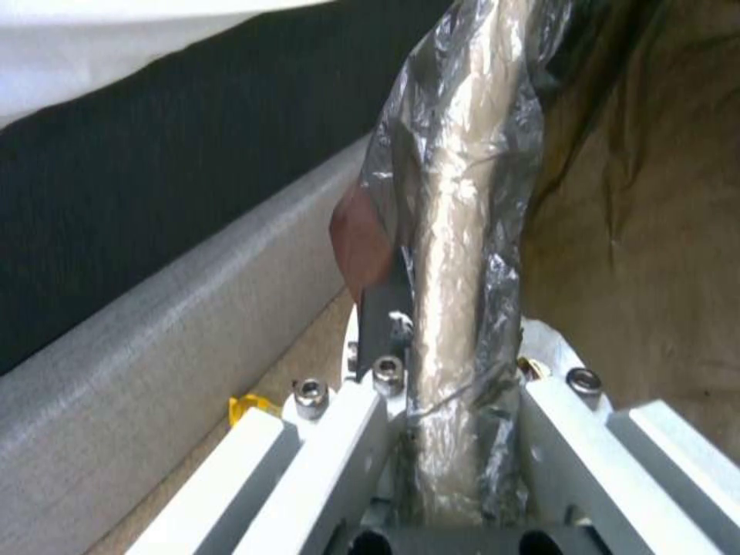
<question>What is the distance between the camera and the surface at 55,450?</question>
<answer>29.0 centimeters</answer>
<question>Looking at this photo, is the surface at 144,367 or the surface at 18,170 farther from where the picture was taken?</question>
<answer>The surface at 144,367</answer>
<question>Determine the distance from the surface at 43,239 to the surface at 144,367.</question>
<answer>10.5 centimeters</answer>
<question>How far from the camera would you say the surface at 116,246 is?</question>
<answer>28.6 centimeters</answer>
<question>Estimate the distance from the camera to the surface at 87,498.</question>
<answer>33.7 centimeters</answer>
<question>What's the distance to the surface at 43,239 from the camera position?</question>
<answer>24.9 centimeters</answer>
